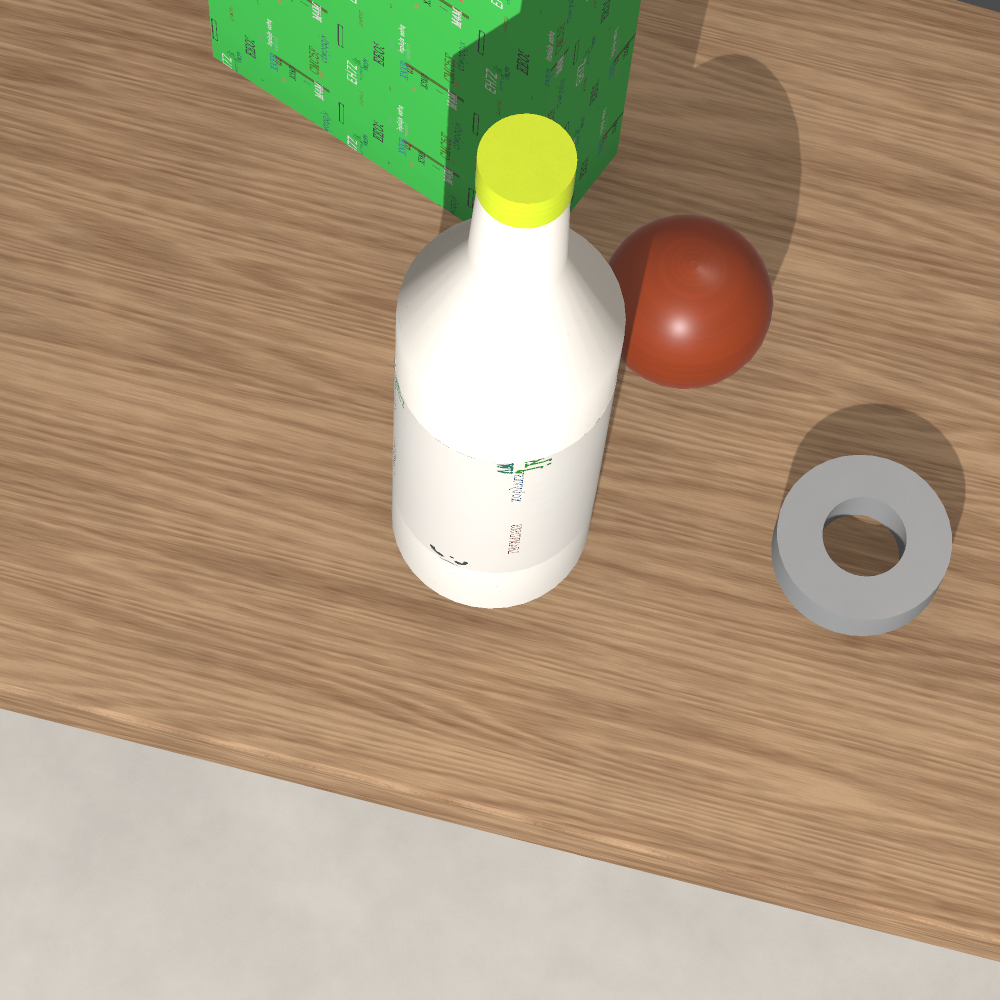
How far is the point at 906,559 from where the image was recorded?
1244mm

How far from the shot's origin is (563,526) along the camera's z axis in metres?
1.19

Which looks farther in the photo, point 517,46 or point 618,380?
point 618,380

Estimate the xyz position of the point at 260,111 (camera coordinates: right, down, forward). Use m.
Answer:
(-0.096, -0.156, 1.322)

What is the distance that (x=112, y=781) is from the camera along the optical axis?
1935 mm

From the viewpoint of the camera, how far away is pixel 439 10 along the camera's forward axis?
1.17 meters

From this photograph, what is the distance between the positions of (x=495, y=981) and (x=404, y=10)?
847mm

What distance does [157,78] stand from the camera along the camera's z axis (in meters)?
1.33

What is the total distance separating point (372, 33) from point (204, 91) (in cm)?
12.8

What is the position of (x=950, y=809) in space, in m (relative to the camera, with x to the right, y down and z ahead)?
(0.168, 0.115, 1.230)

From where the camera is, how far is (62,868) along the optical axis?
1.92 metres

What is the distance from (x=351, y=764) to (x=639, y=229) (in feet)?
0.76

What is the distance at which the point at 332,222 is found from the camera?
1.31 metres

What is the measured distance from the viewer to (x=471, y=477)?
1128 millimetres

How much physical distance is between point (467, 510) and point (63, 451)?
0.629 ft
